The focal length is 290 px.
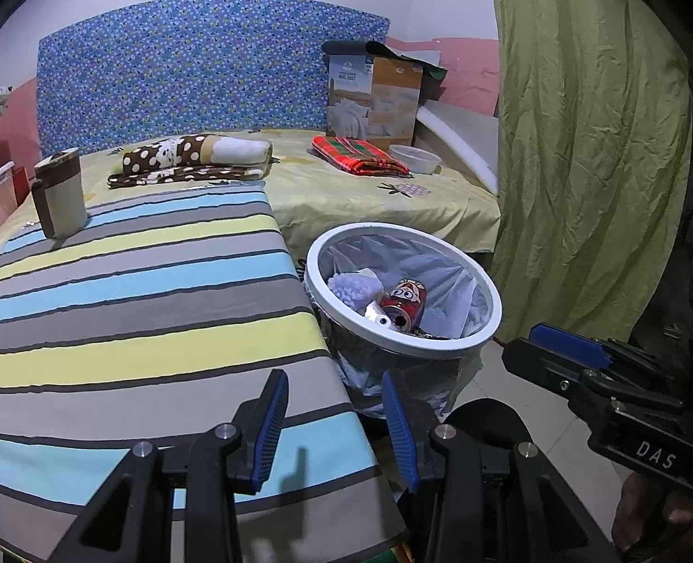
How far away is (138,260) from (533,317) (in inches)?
42.74

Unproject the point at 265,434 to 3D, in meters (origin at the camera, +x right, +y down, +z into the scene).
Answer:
(-0.024, 0.045, 0.074)

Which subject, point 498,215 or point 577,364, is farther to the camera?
point 498,215

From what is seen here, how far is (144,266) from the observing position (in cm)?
27.2

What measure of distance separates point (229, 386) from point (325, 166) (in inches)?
34.91

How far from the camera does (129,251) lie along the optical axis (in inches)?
11.39

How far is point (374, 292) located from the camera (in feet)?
1.075

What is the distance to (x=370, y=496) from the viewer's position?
5.48 inches

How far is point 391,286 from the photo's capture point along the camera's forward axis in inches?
17.85

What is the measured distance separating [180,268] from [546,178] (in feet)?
3.513

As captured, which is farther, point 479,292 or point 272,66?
point 272,66

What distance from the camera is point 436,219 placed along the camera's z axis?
32.03 inches

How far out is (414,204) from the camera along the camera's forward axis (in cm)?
78.3

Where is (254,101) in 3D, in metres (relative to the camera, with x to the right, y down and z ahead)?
(-0.456, -0.941, 1.220)

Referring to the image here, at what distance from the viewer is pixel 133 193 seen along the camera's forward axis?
59.8cm

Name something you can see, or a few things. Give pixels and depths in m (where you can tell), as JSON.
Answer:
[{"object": "can", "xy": [405, 303], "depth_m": 0.371}, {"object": "foam net", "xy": [356, 287]}]

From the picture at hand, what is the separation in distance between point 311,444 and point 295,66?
162.2cm
